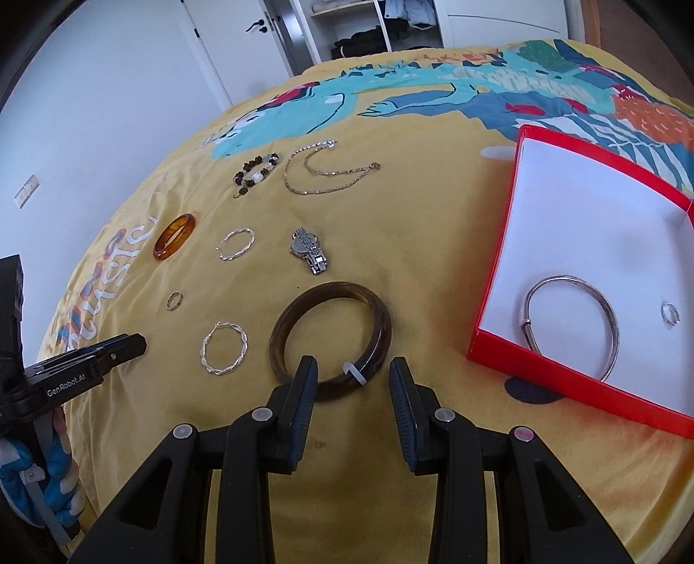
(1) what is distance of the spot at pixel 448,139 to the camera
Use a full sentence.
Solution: The picture puts the spot at pixel 448,139 at a depth of 0.231 m.
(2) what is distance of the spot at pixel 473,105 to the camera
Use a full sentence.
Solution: The picture puts the spot at pixel 473,105 at a depth of 0.274 m.
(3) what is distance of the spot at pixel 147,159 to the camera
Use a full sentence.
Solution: The picture puts the spot at pixel 147,159 at a depth of 1.243 m.
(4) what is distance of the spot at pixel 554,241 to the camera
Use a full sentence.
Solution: The picture puts the spot at pixel 554,241 at a depth of 0.143 m.
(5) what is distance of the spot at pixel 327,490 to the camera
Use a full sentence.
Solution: The picture puts the spot at pixel 327,490 at a depth of 0.102 m.
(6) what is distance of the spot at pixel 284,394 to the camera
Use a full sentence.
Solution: The picture puts the spot at pixel 284,394 at a depth of 0.087 m.
